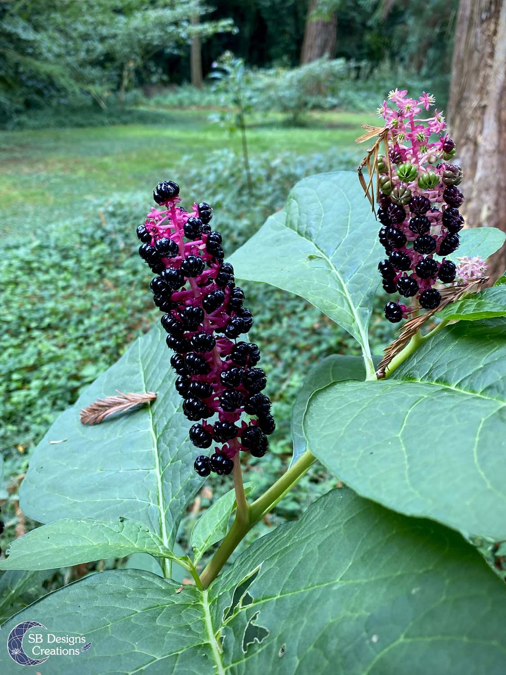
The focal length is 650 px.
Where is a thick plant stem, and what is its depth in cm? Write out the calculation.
Position in the image: (254, 516)
Endpoints: (200, 581), (310, 452)
Size in the image = sqrt((310 - 200)^2 + (581 - 452)^2) = 170 px
Physical size ≈ 7.8 cm
Depth = focal length * physical size / size in the image = 650 * 7.8 / 170 = 29.8 cm
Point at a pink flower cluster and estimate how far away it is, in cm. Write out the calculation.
Position in the image: (418, 202)
Endpoints: (418, 99), (418, 308)
Size in the image = 308 - 99 = 209 px
Physical size ≈ 9.4 cm
Depth = focal length * physical size / size in the image = 650 * 9.4 / 209 = 29.2 cm
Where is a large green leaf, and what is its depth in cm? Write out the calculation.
Position in the image: (119, 452)
Endpoints: (51, 521), (174, 375)
Size in the image = sqrt((174 - 51)^2 + (521 - 375)^2) = 191 px
Physical size ≈ 10.3 cm
Depth = focal length * physical size / size in the image = 650 * 10.3 / 191 = 35.1 cm
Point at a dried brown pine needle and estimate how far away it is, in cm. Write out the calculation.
Position in the image: (422, 320)
Endpoints: (376, 371), (488, 276)
Size in the image = sqrt((488 - 376)^2 + (371 - 276)^2) = 147 px
Physical size ≈ 6.8 cm
Depth = focal length * physical size / size in the image = 650 * 6.8 / 147 = 30.1 cm
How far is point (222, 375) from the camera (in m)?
0.27
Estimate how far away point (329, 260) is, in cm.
36.1
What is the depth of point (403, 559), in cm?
20.8
